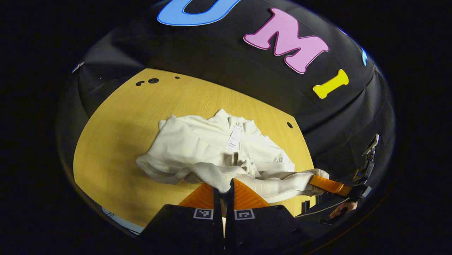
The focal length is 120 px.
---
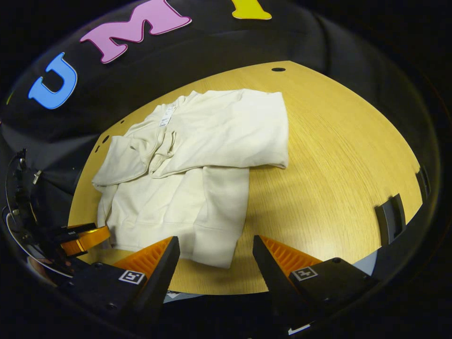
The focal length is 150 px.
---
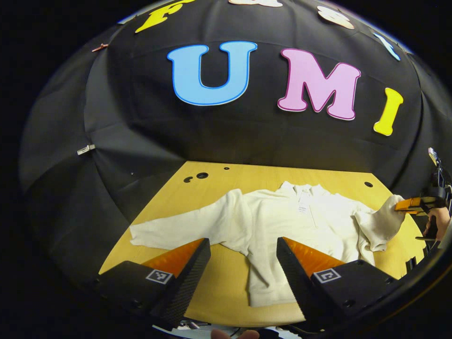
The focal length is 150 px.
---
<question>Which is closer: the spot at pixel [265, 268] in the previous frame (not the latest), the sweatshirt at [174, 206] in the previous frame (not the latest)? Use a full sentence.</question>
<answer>In the depth comparison of the spot at pixel [265, 268] in the previous frame (not the latest) and the sweatshirt at [174, 206] in the previous frame (not the latest), the closer one is the spot at pixel [265, 268] in the previous frame (not the latest).</answer>
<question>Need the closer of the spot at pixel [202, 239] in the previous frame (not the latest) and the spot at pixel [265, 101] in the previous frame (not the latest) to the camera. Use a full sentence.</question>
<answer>The spot at pixel [202, 239] in the previous frame (not the latest) and the spot at pixel [265, 101] in the previous frame (not the latest) differ in depth, and the closer of them is the spot at pixel [202, 239] in the previous frame (not the latest).</answer>
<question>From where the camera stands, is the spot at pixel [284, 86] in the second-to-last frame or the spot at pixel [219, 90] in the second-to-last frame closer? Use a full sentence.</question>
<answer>Between the spot at pixel [284, 86] in the second-to-last frame and the spot at pixel [219, 90] in the second-to-last frame, the one that comes first in depth is the spot at pixel [284, 86] in the second-to-last frame.</answer>
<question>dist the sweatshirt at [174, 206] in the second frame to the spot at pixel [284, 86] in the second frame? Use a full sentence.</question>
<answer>The direct distance between the sweatshirt at [174, 206] in the second frame and the spot at pixel [284, 86] in the second frame works out to 17.0 inches.</answer>
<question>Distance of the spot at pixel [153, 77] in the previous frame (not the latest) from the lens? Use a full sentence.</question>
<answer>The depth of the spot at pixel [153, 77] in the previous frame (not the latest) is 17.8 inches.</answer>
